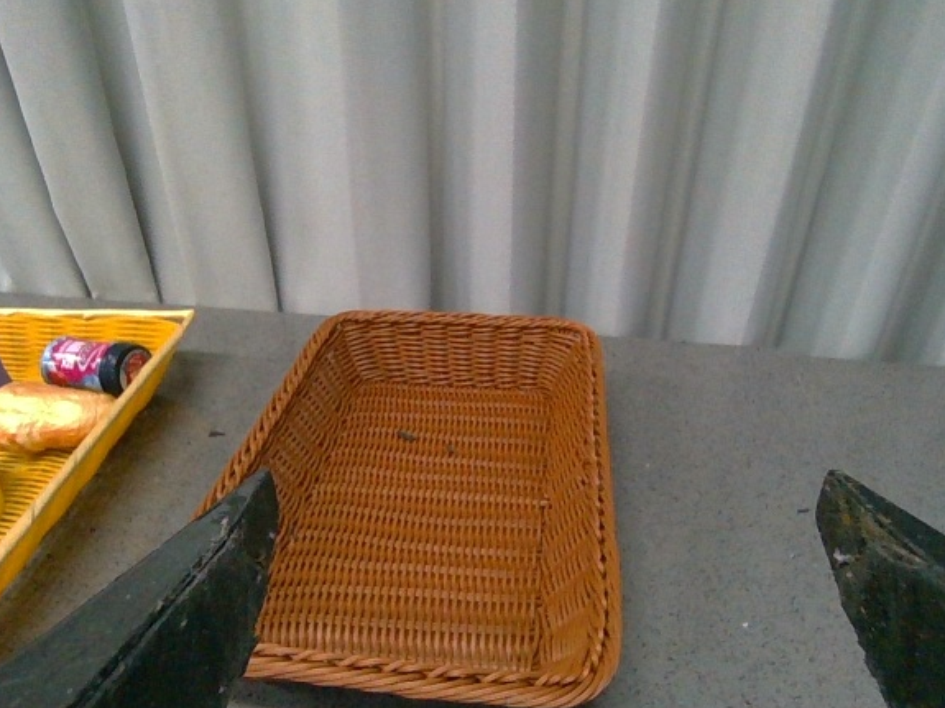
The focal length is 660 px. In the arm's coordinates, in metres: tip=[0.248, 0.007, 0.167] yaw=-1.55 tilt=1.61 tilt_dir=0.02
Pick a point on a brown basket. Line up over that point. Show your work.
Brown basket: at (431, 442)
Spot straight below the gripper: below the picture
Error right in the picture ≈ -0.053 m
Error up in the picture ≈ 0.348 m
Picture right, in the arm's axes = (cos(yaw), sin(yaw)) = (cos(-1.55), sin(-1.55)) = (0.021, -1.000)
Picture up, in the arm's axes = (-sin(yaw), cos(yaw)) = (1.000, 0.021)
Move = error right · picture right + error up · picture up = -0.053 · (0.021, -1.000) + 0.348 · (1.000, 0.021) = (0.347, 0.060) m
Goal = tip + move = (0.248, 0.007) + (0.347, 0.060) = (0.595, 0.067) m
Distance to move = √(0.347² + 0.060²) = 0.352 m
Lined up before the move (within 0.02 m)? 0.352 ≥ 0.02, so no
